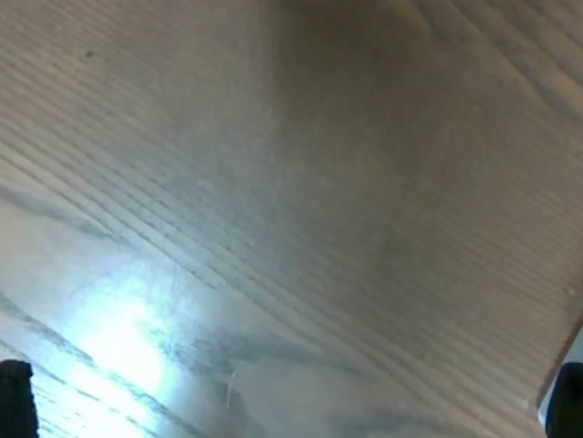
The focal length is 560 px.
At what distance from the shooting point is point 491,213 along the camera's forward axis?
31.4cm

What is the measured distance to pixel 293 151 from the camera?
302 mm

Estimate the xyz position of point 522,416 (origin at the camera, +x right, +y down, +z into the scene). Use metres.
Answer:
(0.135, 0.116, 0.332)

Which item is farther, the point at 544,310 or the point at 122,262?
the point at 544,310

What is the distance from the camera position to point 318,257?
1.018ft

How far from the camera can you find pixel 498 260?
318 mm

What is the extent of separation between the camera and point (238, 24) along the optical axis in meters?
0.29

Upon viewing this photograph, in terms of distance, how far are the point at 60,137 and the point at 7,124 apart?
0.093ft

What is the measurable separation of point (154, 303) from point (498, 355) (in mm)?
198

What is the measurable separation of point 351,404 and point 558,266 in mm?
143

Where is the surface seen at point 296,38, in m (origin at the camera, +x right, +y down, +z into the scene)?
(0.003, -0.097, 0.294)

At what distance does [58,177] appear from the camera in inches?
11.58

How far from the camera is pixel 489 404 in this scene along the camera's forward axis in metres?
0.33

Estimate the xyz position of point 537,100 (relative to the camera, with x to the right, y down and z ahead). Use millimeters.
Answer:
(137, -66, 308)

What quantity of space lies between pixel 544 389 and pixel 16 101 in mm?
338

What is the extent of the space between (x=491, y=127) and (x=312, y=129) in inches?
3.95

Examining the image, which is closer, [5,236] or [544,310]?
[5,236]

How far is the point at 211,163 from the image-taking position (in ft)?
0.98

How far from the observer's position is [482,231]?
31.5 centimetres

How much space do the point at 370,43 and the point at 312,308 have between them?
0.15 m

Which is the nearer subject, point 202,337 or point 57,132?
point 57,132
